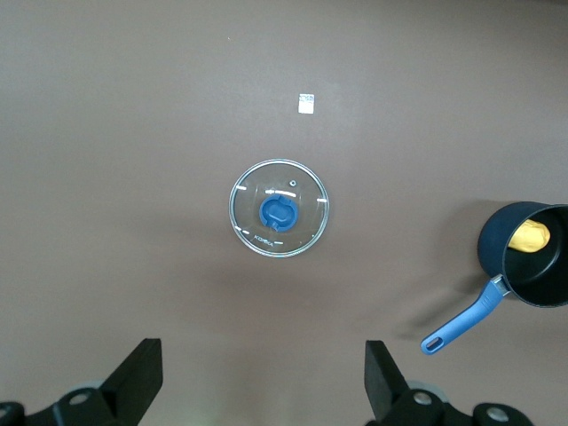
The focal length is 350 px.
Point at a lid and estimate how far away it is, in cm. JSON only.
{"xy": [279, 208], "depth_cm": 55.7}
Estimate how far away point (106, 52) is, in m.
0.548
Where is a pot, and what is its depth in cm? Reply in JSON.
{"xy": [497, 248], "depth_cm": 55.8}
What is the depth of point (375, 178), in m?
0.593
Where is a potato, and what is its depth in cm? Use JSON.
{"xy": [529, 235], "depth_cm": 56.6}
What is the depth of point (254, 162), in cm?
58.5
